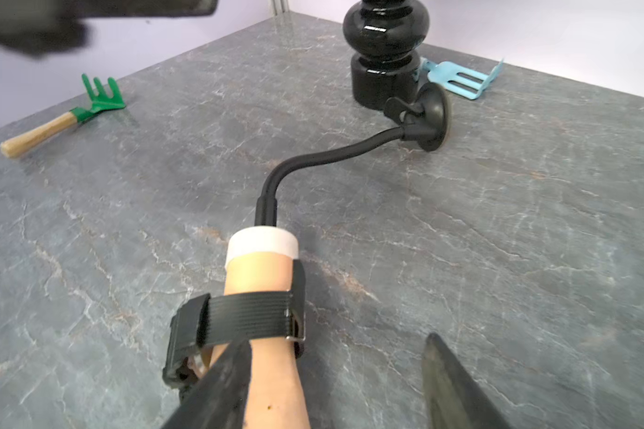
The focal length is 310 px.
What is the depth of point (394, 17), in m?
0.357
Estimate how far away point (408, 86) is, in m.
0.404
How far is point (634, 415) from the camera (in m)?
0.176
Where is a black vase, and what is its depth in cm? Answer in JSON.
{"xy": [385, 24], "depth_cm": 35.7}
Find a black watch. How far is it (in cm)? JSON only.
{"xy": [254, 315], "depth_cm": 16.7}
